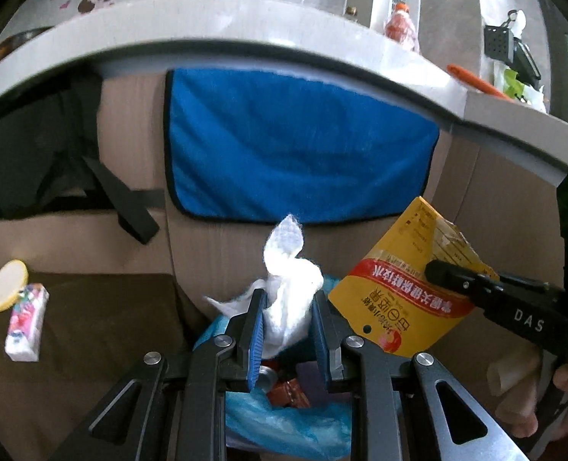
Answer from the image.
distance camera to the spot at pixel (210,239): 0.28 m
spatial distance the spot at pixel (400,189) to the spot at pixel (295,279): 0.26 m
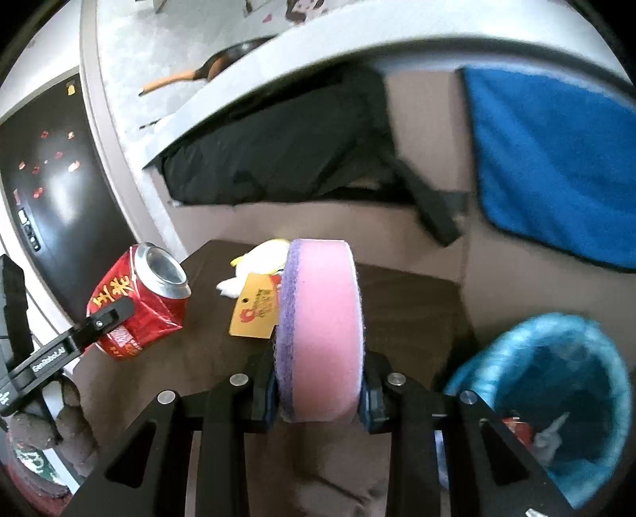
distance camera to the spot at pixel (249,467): 0.16 m
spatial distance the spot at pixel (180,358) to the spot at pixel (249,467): 0.19 m
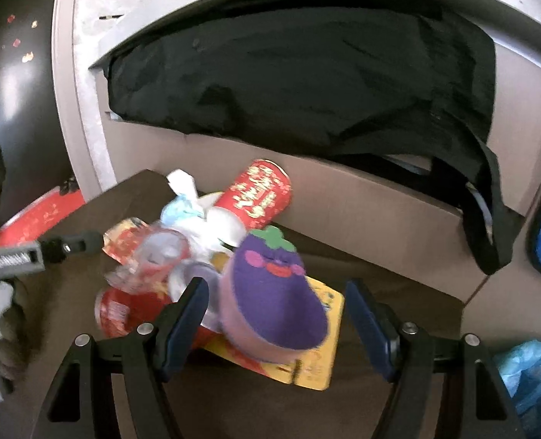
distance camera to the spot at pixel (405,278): 0.22 m
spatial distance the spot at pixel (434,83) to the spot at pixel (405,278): 0.19 m
